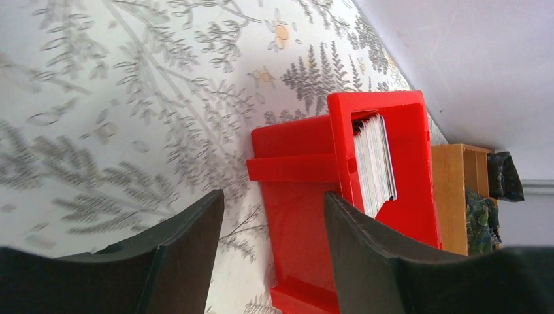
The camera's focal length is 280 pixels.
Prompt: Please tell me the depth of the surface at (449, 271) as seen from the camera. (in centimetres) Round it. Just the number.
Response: 4

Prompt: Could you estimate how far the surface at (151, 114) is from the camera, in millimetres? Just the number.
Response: 147

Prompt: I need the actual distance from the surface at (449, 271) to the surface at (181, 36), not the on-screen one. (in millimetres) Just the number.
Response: 168

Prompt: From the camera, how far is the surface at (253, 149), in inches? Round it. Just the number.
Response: 8

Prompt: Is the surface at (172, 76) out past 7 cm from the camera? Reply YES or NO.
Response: YES

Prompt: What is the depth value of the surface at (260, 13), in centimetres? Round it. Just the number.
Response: 20

